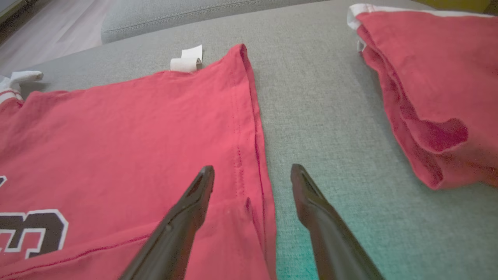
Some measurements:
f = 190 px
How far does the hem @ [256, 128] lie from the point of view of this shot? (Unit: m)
It's about 0.149 m away.
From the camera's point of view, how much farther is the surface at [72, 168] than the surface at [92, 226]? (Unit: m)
Around 0.025 m deeper.
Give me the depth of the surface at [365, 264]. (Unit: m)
Looks like 0.055 m.
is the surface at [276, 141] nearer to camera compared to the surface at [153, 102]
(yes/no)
Yes.
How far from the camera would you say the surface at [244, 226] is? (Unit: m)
Close to 0.113 m.
